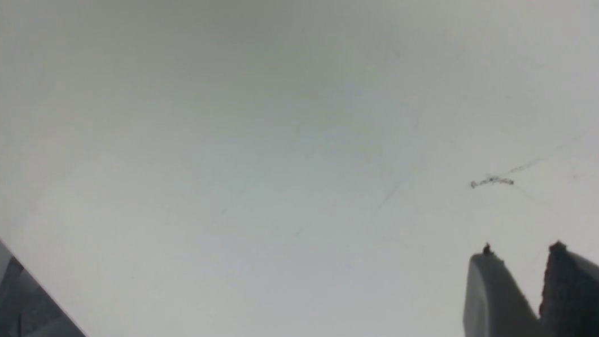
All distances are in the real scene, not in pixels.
Now find how far the point at column 27, row 206 is from the point at column 376, row 265.
21.4 centimeters.
Need depth of the point at column 512, row 224 from the camera.
20.5 centimeters.
How far does the camera sit from the point at column 75, row 91?
30.7 centimeters.
how far is the point at column 512, row 224 from the point at column 4, row 310 in real life
46.5 centimeters.
Which has more distance from the camera: the point at column 27, row 206 or the point at column 4, row 310?
The point at column 4, row 310.
i need the depth for the point at column 200, row 101
27.2 centimeters.
I'd like the distance from the camera to the point at column 434, row 239.
21.7 centimeters.
